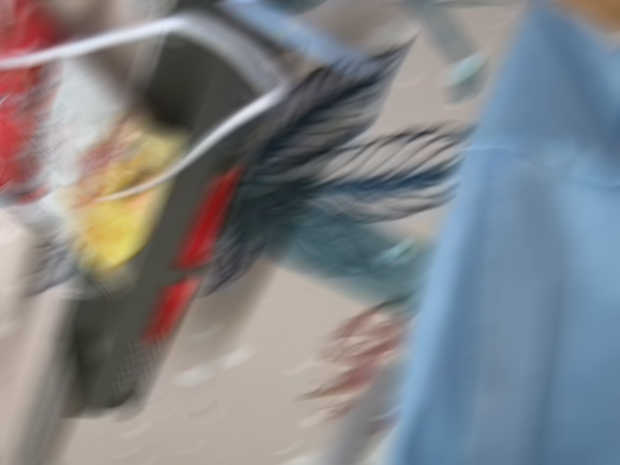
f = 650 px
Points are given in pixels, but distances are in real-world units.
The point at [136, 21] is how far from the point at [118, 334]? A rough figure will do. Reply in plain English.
A string stretched from the point at [118, 334] to the point at [136, 21] would measure 273 millimeters.
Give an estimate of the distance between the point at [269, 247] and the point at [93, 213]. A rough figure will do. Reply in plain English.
The direct distance between the point at [269, 247] and the point at [93, 213] works out to 246 millimeters.
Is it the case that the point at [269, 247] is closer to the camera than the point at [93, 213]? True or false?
false
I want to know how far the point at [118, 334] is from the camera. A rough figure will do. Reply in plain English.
Along the camera's viewing axis, the point at [118, 334] is 554 millimeters out.
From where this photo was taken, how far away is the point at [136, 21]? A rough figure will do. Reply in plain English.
The distance from the camera to the point at [136, 21] is 610 millimeters.
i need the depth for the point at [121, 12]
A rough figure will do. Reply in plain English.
The z-distance from the camera to the point at [121, 12] is 603 millimeters.
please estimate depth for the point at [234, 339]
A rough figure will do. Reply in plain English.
From the lens, the point at [234, 339] is about 805 millimeters away.
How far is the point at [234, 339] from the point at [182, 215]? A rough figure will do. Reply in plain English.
The estimated distance from the point at [182, 215] to the point at [234, 339] is 330 millimeters.
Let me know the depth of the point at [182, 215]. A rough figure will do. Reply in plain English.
The estimated depth of the point at [182, 215] from the camera is 506 millimeters.
